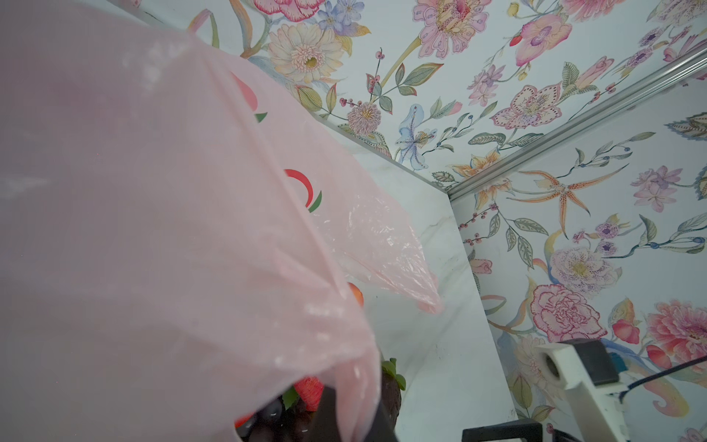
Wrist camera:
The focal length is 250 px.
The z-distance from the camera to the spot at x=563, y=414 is 22.7 inches.
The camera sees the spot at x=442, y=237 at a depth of 27.4 inches.
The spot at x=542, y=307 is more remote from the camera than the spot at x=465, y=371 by 5.2 inches.
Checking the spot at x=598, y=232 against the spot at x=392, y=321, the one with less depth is the spot at x=392, y=321.
